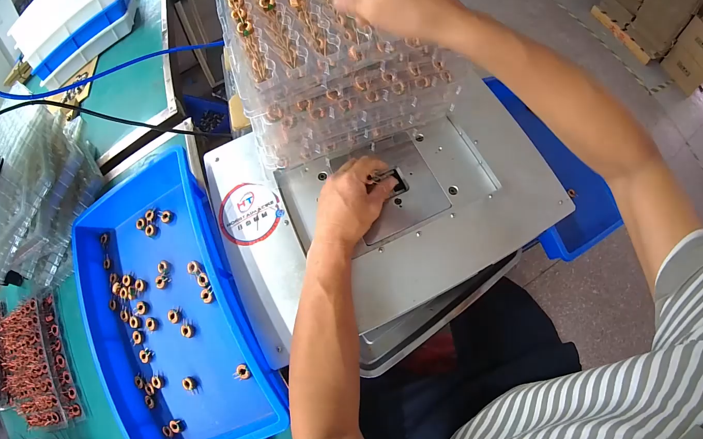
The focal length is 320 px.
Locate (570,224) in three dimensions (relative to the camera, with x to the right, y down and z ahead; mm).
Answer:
(455, 15, 553)

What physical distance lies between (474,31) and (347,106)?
0.200 m

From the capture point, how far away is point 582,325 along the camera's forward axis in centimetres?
96.2

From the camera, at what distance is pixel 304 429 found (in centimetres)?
28.1

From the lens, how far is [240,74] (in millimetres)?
328

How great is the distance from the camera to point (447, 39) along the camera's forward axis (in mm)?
218

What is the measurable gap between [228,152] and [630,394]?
58.2cm

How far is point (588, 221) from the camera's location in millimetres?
535

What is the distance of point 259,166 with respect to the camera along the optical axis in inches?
18.44

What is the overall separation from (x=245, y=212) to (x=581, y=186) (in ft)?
2.155

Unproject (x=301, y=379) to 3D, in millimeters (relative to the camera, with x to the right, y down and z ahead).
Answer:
(-60, 172, 309)

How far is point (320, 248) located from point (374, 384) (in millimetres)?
347

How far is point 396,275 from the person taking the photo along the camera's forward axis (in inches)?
15.79

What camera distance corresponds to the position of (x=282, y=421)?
0.304 metres

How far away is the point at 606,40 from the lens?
4.738 ft

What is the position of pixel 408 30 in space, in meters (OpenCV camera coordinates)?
(0.042, -0.154, 0.224)

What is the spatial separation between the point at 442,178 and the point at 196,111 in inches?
57.14

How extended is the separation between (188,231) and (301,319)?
0.257m
